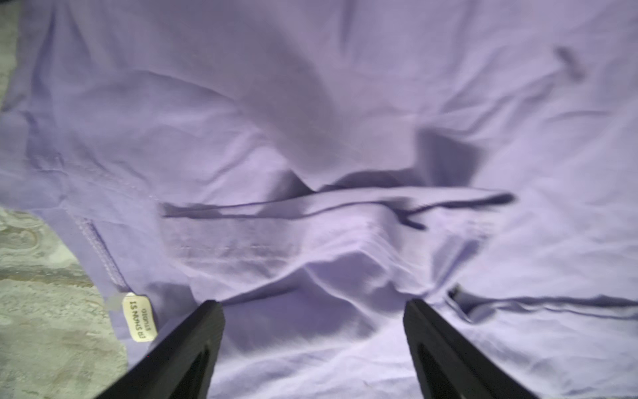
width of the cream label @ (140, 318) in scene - 2.0 cm.
